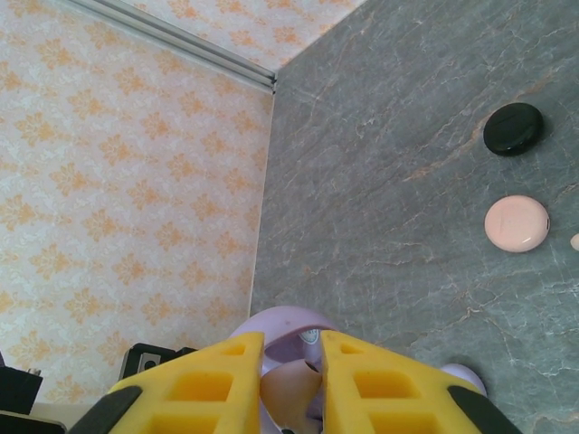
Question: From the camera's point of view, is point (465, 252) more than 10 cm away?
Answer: yes

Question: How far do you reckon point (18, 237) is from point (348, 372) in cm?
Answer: ~67.8 cm

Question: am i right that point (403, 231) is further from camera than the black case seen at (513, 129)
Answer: yes

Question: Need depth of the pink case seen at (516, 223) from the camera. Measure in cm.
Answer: ~29.9 cm

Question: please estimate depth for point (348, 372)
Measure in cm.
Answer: ~6.9 cm

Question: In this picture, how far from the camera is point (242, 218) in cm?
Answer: ~80.0 cm

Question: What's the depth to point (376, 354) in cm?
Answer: ~7.5 cm

